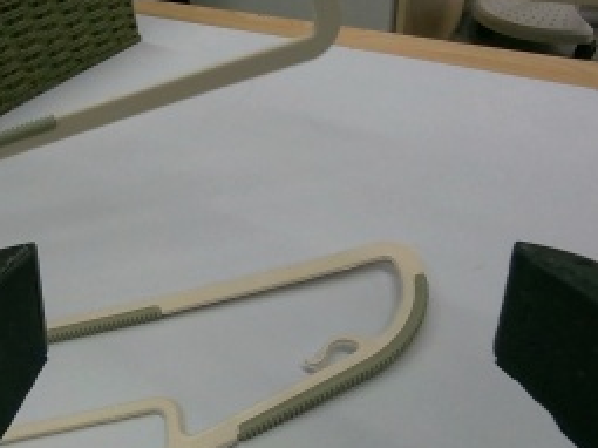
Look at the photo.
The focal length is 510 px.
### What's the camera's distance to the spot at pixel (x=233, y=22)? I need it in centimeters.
Maybe 60.5 cm.

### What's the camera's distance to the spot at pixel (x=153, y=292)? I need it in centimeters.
Maybe 26.7 cm.

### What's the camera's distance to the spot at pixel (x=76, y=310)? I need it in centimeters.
Maybe 25.7 cm.

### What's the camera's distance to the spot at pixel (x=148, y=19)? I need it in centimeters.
Maybe 58.8 cm.

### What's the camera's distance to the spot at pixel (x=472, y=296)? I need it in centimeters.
Maybe 26.2 cm.

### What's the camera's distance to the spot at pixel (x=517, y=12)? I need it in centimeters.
Maybe 177.1 cm.

